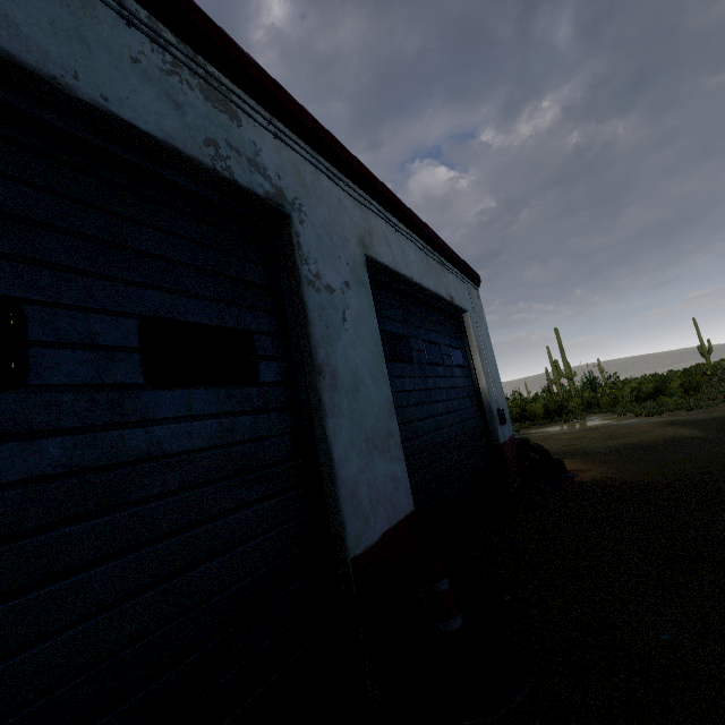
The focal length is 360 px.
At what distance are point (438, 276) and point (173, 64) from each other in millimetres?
4121

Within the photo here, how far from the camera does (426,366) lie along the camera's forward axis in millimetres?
4625

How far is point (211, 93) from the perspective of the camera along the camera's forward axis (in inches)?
87.3

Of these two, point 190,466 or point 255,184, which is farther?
point 255,184

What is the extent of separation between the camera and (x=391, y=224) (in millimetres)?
4246

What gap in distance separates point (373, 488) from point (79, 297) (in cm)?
208

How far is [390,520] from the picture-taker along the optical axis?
275 centimetres

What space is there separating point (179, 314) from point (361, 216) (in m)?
2.35

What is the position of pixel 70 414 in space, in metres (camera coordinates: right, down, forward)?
(-1.11, 0.20, 1.38)

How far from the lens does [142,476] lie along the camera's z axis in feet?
5.04

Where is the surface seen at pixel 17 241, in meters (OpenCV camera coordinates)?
(-1.30, -0.46, 1.37)

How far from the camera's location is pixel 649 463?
696 centimetres

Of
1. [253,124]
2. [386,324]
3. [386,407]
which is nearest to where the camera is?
[253,124]

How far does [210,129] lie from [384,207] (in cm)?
240

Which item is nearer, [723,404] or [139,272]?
[139,272]

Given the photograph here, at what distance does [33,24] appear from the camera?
4.74 ft

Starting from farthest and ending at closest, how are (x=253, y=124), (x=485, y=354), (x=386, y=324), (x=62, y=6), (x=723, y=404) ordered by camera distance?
(x=723, y=404) → (x=485, y=354) → (x=386, y=324) → (x=253, y=124) → (x=62, y=6)

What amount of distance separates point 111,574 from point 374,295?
3099 mm

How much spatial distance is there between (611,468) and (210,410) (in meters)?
7.94

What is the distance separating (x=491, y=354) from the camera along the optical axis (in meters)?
7.34

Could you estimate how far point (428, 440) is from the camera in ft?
13.5

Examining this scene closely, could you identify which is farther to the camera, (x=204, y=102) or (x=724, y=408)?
(x=724, y=408)

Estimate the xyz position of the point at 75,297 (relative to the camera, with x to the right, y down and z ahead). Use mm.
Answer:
(-1178, -267, 1487)
